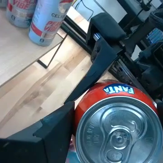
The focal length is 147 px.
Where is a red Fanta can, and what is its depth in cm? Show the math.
Location: (115, 120)
Opposite edges: (74, 121), (160, 121)
Size in pixels = 160 − 74 = 86 px
Actual size ≈ 5.2 cm
Distance from the camera = focal length × actual size ÷ size in pixels = 147 × 5.2 ÷ 86 = 8.9 cm
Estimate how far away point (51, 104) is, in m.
0.452
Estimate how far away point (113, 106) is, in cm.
8.7
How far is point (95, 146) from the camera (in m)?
0.089
